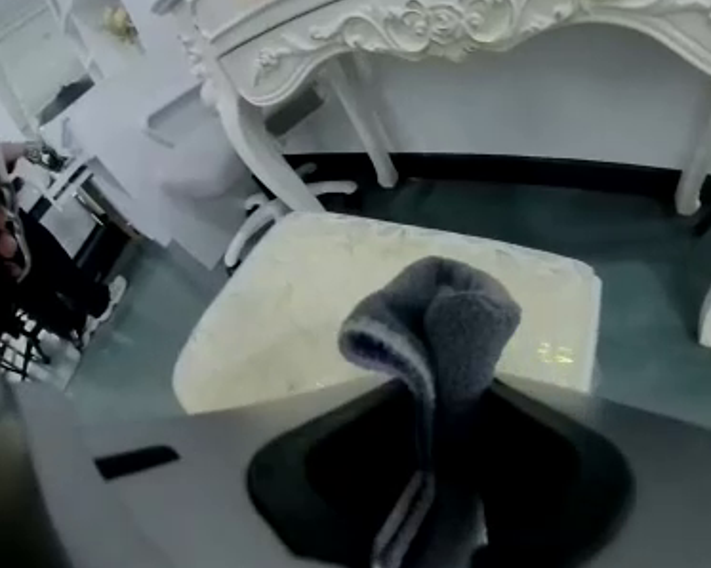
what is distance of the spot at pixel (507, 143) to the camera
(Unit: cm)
Approximately 66 cm
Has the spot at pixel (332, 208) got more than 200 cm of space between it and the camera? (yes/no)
No
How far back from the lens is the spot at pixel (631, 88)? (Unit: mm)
Approximately 340 mm
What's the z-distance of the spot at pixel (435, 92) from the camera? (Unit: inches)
Approximately 26 in
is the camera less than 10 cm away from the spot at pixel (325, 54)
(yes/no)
No
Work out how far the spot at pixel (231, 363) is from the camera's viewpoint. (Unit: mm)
Approximately 261 mm
